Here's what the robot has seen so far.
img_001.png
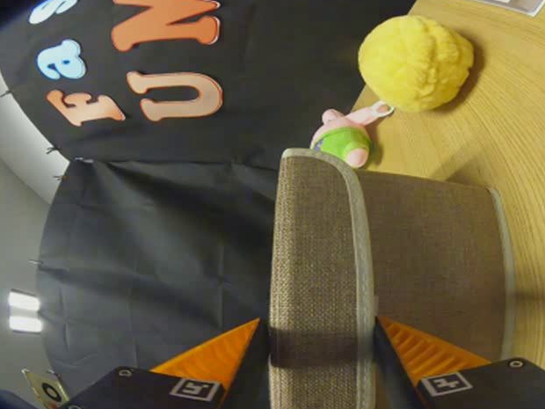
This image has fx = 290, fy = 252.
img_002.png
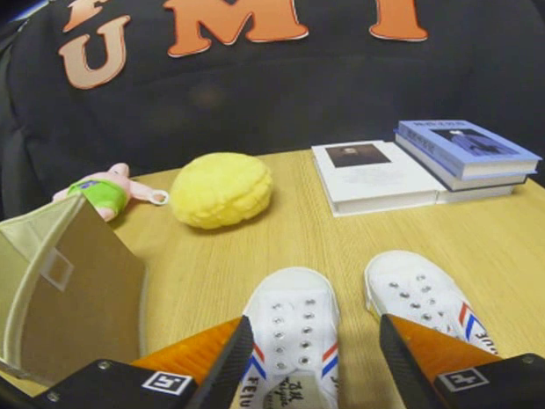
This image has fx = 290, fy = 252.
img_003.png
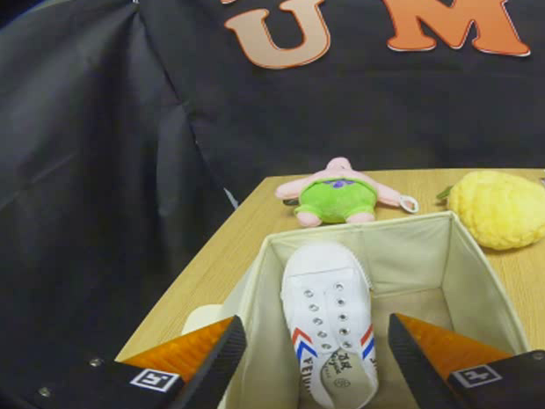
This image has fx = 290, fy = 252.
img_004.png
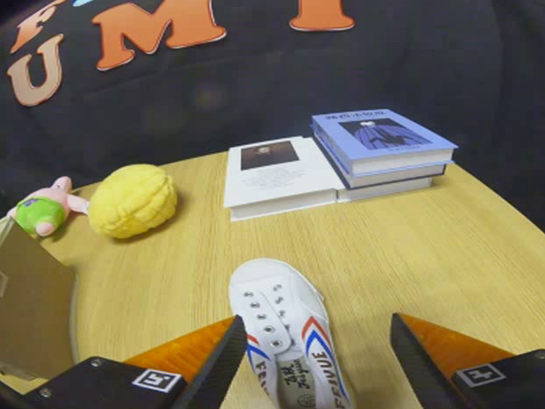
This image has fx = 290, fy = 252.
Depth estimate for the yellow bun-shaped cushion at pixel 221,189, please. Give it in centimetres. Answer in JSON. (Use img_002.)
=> {"answer_cm": 32.2}
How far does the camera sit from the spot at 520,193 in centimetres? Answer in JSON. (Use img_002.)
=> {"answer_cm": 32.2}
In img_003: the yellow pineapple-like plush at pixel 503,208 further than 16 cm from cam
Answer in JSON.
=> {"answer": true}
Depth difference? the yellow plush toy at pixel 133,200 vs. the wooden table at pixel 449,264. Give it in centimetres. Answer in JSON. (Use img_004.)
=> {"answer_cm": 7.8}
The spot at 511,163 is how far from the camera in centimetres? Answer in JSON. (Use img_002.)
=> {"answer_cm": 29.2}
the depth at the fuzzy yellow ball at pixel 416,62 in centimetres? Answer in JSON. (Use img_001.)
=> {"answer_cm": 20.3}
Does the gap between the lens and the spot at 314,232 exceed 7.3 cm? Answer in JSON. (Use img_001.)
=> {"answer": true}
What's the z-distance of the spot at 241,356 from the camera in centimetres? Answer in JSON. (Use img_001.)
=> {"answer_cm": 9.8}
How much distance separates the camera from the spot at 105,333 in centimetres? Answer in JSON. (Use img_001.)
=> {"answer_cm": 71.0}
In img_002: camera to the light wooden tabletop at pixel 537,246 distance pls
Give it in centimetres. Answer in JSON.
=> {"answer_cm": 22.9}
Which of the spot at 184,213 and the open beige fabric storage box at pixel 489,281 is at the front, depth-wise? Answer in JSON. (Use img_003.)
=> {"answer": "open beige fabric storage box at pixel 489,281"}
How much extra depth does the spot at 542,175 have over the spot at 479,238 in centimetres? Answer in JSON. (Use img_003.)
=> {"answer_cm": 7.3}
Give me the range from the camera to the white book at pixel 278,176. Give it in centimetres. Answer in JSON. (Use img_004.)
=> {"answer_cm": 42.2}
